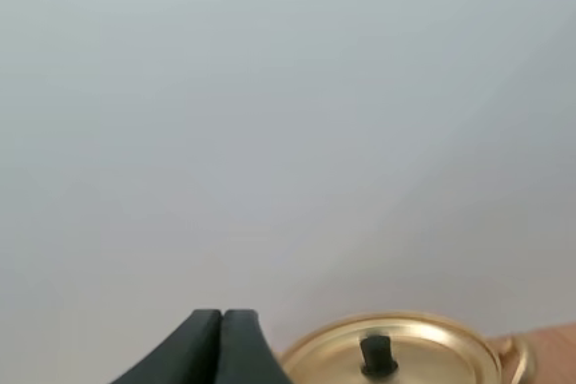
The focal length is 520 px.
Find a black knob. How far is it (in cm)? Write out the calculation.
Position in the image: (380, 365)
Edges: (376, 335), (381, 379)
Span in the image = √((381 - 376)² + (379 - 335)²) = 44 px
Physical span ≈ 3.1 cm
Depth = focal length × physical span / span in the image = 520 × 3.1 / 44 = 36.6 cm
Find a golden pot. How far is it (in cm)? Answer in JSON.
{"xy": [412, 383], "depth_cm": 36.1}
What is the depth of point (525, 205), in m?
0.494
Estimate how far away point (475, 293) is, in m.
0.518
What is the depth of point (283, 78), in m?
0.459
